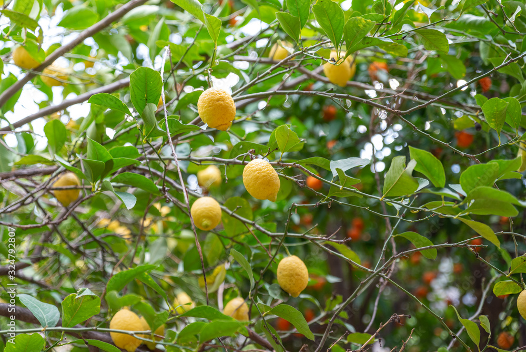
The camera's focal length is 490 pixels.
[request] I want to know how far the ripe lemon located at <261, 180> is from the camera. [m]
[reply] Approximately 0.867 meters
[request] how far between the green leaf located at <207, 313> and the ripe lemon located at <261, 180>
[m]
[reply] Approximately 0.250 meters
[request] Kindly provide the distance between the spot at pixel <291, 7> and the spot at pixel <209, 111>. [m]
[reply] Approximately 0.274 meters
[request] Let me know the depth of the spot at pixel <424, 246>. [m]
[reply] Approximately 0.917 meters
